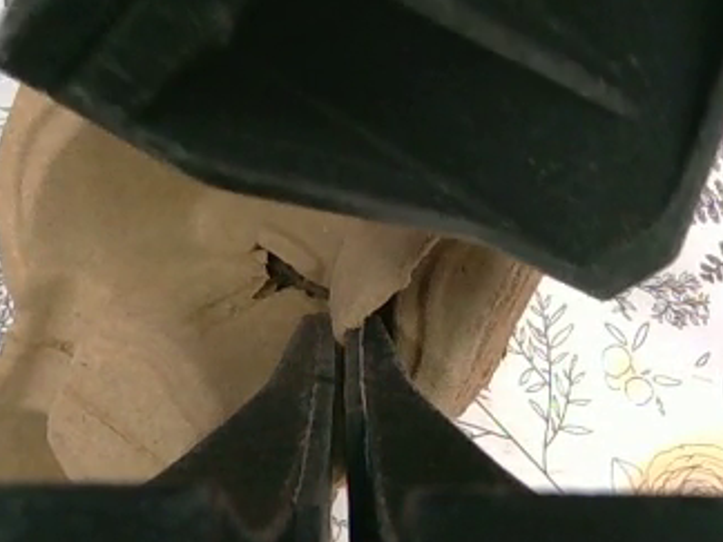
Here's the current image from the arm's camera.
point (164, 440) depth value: 163 mm
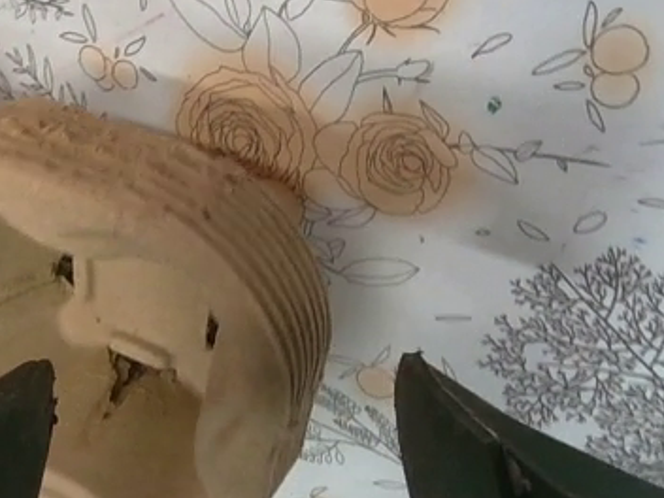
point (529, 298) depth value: 186 mm
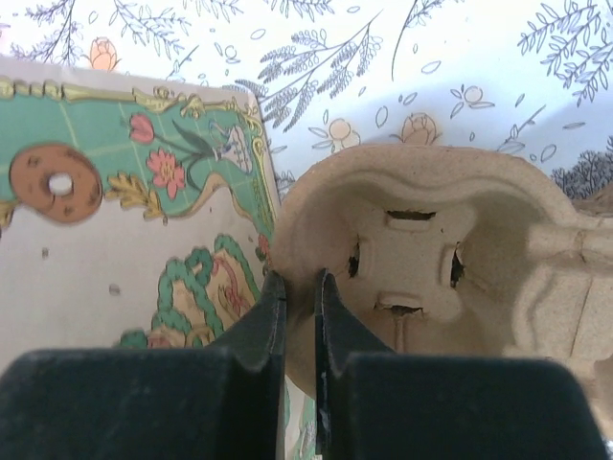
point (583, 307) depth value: 123 mm
